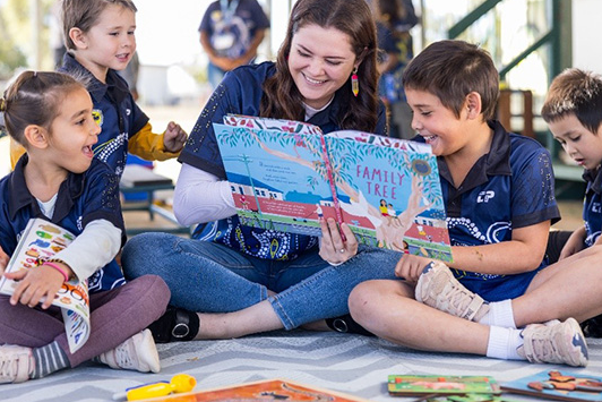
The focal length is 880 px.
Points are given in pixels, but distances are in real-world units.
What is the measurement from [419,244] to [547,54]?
12.9ft

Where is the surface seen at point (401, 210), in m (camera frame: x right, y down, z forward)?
(0.20, 0.02, 1.78)

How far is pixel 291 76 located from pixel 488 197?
0.55 meters

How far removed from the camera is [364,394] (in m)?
1.66

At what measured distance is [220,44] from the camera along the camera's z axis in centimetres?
632

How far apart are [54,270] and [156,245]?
46 cm

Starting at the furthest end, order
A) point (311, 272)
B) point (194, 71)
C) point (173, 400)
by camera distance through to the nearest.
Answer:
point (194, 71), point (311, 272), point (173, 400)

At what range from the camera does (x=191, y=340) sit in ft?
7.07

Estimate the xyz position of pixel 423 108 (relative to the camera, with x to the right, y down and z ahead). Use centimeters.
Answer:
(28, -21, 201)

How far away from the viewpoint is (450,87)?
1997 millimetres

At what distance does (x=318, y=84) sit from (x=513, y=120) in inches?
154

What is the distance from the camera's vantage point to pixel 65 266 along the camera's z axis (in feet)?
5.70

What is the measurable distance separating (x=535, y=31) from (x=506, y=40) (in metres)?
0.24

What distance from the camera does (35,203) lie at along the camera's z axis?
193 cm

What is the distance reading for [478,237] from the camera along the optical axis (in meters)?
2.06

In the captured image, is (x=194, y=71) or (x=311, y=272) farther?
(x=194, y=71)

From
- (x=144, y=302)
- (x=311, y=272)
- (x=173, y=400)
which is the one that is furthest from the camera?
(x=311, y=272)

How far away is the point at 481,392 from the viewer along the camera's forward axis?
5.15ft

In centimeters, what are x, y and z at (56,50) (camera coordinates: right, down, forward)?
(-153, -94, 548)

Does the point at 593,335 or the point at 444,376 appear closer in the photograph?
the point at 444,376

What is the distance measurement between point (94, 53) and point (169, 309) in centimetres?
79

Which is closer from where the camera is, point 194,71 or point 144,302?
point 144,302

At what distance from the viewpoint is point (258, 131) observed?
1.88m
